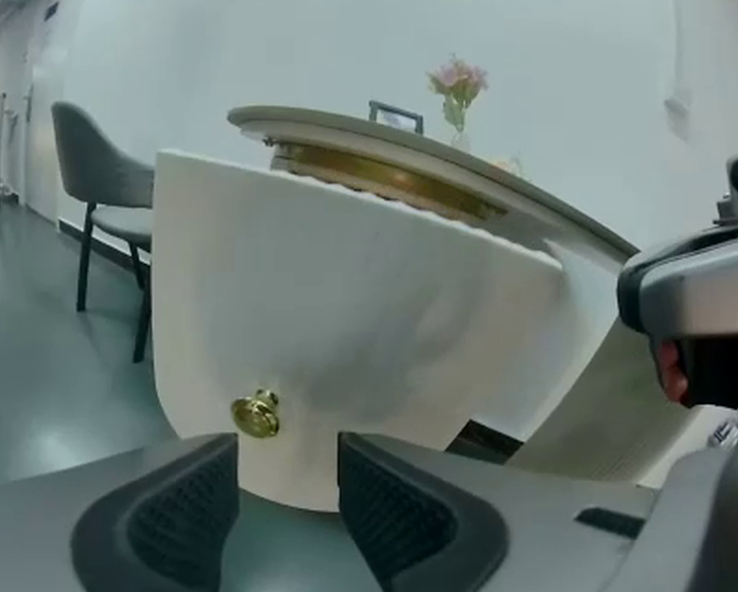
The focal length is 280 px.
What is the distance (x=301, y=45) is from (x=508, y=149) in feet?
2.50

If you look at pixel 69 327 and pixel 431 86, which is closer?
pixel 431 86

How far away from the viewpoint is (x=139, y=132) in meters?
0.97

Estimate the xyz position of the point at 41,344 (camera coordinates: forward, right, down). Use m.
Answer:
(0.589, -1.192, 0.191)

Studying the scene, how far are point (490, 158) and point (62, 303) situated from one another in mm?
1805

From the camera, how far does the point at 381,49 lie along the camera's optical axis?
0.74m

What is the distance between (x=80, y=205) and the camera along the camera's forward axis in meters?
1.23

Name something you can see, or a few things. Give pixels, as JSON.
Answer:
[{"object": "small brass knob", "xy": [256, 414]}]

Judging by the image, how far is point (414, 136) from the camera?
0.819 feet

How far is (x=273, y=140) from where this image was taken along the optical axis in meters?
0.34

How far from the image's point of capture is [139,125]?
95.6 centimetres

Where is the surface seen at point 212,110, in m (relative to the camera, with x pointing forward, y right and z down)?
(0.885, -0.589, -0.764)

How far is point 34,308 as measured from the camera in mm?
686

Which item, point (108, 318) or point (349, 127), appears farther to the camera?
point (108, 318)

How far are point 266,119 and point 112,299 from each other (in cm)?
131.5

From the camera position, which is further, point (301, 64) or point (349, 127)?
point (301, 64)

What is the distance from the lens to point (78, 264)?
1.09 meters

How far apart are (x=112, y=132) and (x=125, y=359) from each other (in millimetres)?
1305
